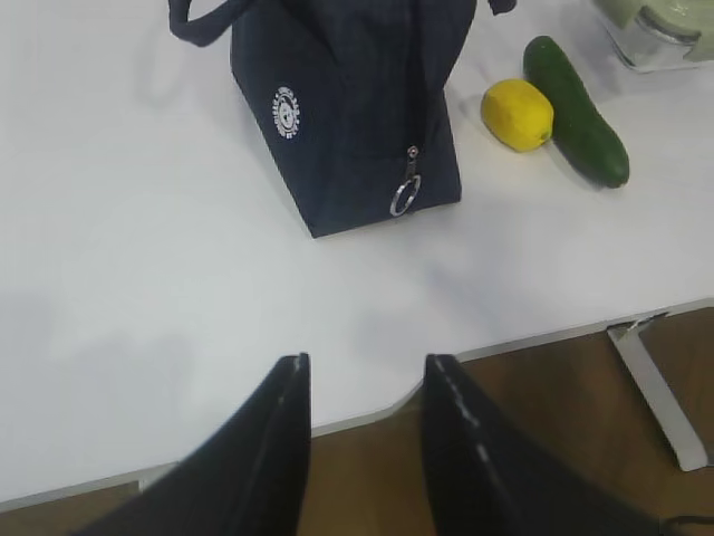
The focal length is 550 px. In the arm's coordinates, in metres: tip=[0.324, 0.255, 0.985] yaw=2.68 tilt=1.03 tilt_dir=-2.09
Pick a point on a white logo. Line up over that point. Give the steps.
White logo: pixel (286, 111)
Where the gripper would land: below the image
Error right in the image ≈ -0.041 m
Error up in the image ≈ 0.246 m
Image right, in the arm's axes = (cos(yaw), sin(yaw)) = (cos(2.68), sin(2.68)) = (-0.895, 0.445)
Image up, in the arm's axes = (-sin(yaw), cos(yaw)) = (-0.445, -0.895)
Move = error right × image right + error up × image up = -0.041 × (-0.895, 0.445) + 0.246 × (-0.445, -0.895) = (-0.073, -0.238) m
Target = tip + move = (0.324, 0.255) + (-0.073, -0.238) = (0.251, 0.017) m
Length of the move = √((-0.073)² + (-0.238)²) = 0.249 m
Lined up already (within 0.02 m)? 0.249 ≥ 0.02, so no
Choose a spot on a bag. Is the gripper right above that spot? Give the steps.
Bag: pixel (340, 78)
Where the gripper would land: below the image
Error right in the image ≈ -0.007 m
Error up in the image ≈ 0.212 m
Image right, in the arm's axes = (cos(yaw), sin(yaw)) = (cos(2.68), sin(2.68)) = (-0.895, 0.445)
Image up, in the arm's axes = (-sin(yaw), cos(yaw)) = (-0.445, -0.895)
Move = error right × image right + error up × image up = -0.007 × (-0.895, 0.445) + 0.212 × (-0.445, -0.895) = (-0.088, -0.193) m
Target = tip + move = (0.324, 0.255) + (-0.088, -0.193) = (0.236, 0.062) m
Length of the move = √((-0.088)² + (-0.193)²) = 0.212 m
Lined up (within 0.02 m)? 0.212 ≥ 0.02, so no
